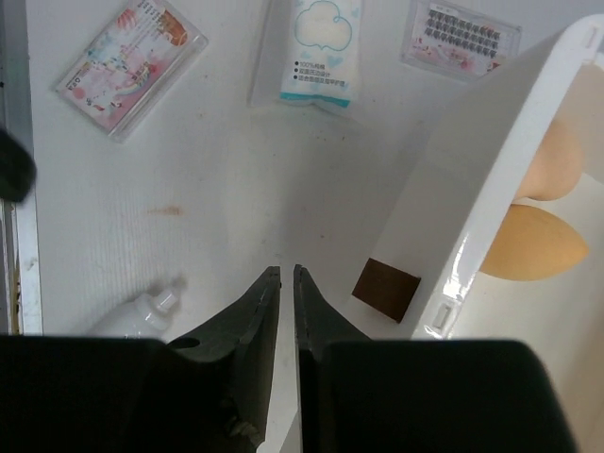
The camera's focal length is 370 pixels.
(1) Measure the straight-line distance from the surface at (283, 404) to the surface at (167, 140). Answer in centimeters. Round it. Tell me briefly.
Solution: Straight-line distance, the surface at (283, 404) to the surface at (167, 140): 27 cm.
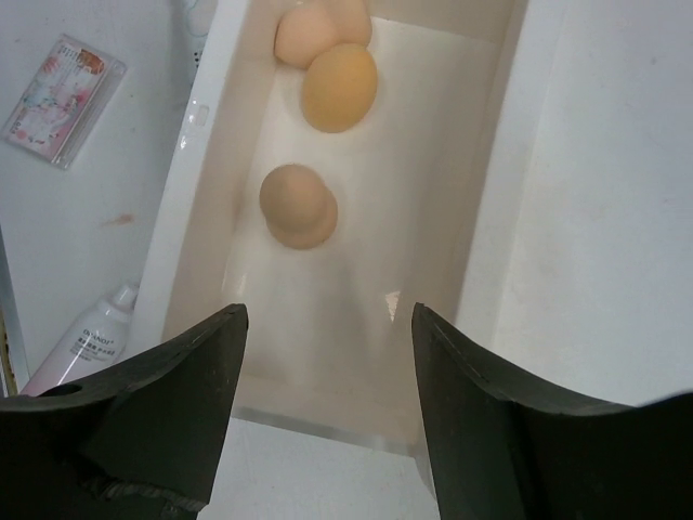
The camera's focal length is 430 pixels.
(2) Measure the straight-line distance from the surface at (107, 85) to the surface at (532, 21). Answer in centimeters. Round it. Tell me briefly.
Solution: Straight-line distance, the surface at (107, 85) to the surface at (532, 21): 39 cm.
